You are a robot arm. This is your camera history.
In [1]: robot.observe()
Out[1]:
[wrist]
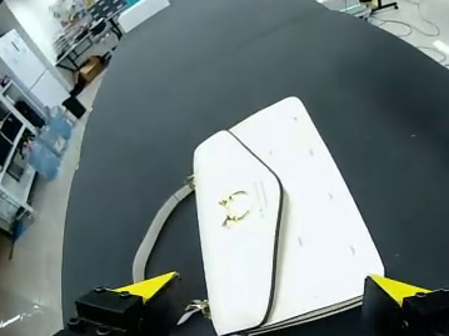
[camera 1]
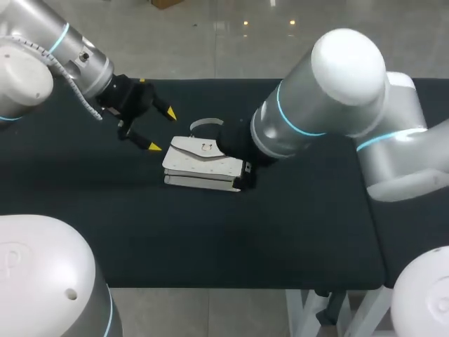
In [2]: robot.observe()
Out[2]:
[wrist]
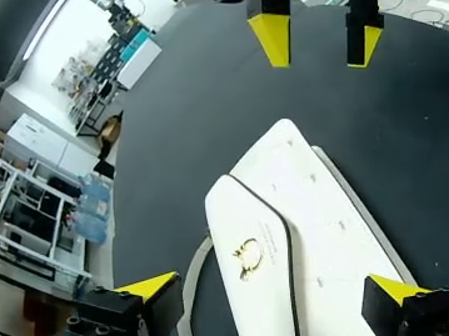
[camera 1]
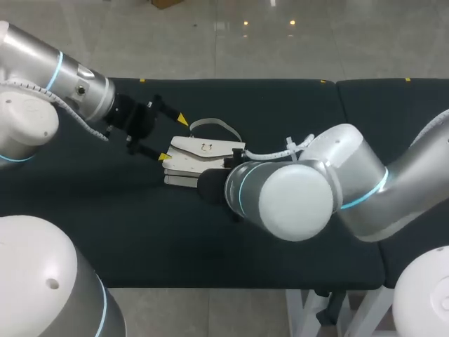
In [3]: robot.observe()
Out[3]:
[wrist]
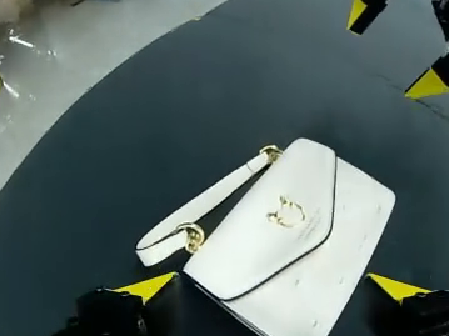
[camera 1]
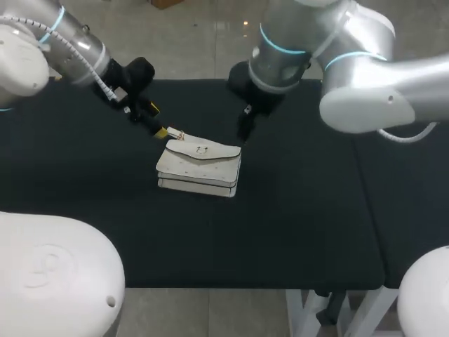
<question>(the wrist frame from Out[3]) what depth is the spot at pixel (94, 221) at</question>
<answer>0.286 metres.</answer>
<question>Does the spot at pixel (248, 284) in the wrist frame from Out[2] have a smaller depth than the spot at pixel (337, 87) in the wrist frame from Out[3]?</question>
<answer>Yes.</answer>
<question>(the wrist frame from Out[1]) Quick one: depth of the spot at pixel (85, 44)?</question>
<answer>4.273 metres.</answer>
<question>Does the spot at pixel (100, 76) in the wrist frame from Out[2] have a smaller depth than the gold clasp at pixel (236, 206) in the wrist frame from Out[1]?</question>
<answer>No.</answer>
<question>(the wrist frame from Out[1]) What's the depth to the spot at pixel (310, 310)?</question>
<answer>0.149 metres.</answer>
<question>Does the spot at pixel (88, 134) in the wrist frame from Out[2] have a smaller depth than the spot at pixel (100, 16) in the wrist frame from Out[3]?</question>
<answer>No.</answer>
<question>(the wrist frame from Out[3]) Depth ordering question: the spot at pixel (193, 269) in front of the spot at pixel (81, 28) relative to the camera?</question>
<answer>Yes.</answer>
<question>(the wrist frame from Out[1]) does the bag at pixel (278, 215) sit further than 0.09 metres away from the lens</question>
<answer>Yes.</answer>
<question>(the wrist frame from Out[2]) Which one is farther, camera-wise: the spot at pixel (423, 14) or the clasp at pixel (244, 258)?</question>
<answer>The spot at pixel (423, 14).</answer>
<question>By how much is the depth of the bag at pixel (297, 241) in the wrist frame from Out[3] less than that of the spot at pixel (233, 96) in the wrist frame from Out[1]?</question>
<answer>0.198 metres.</answer>
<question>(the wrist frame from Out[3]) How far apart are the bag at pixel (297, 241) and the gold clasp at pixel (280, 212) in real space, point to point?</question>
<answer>0.032 metres.</answer>
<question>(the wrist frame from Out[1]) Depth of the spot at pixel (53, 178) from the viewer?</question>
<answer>2.830 metres.</answer>
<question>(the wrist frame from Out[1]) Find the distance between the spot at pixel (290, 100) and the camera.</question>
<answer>0.268 metres.</answer>
